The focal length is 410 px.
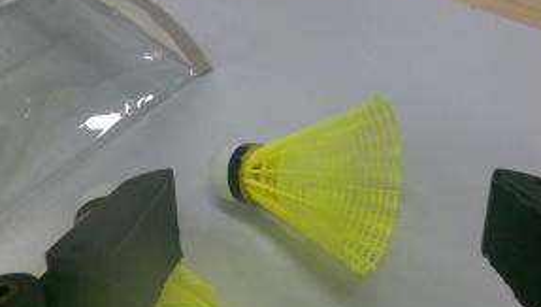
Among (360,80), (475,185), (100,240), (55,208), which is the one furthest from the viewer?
(360,80)

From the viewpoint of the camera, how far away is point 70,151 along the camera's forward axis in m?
0.228

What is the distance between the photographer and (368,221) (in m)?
0.172

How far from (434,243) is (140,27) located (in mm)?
232

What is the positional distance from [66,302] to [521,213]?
3.28 inches

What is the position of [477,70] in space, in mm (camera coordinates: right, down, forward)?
(117, -47, 225)

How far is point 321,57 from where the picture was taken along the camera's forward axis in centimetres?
25.1

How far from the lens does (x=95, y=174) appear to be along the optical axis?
0.707ft

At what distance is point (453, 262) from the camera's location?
0.524 ft

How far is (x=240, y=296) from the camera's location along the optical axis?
0.537ft

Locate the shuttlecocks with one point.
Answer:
[323, 181]

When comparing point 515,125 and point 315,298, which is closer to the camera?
point 315,298

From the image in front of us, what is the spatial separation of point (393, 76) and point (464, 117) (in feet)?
0.154

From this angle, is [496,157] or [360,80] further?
[360,80]

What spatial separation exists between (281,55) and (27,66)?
171 mm

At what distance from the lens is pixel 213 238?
182 mm

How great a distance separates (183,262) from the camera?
0.581ft

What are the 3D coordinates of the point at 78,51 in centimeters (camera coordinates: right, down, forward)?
(-13.0, -6.9, 28.6)
